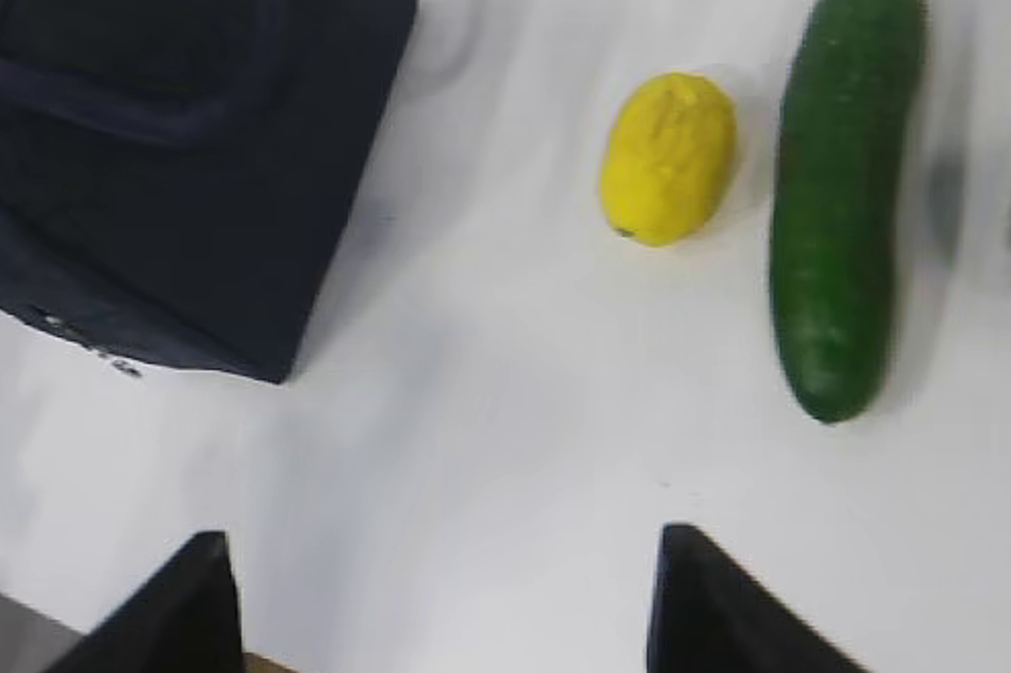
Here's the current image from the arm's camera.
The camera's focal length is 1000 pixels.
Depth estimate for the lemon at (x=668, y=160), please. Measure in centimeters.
37.6 centimeters
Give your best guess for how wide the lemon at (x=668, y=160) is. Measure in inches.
1.9 inches
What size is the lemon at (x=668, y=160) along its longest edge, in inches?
2.7 inches
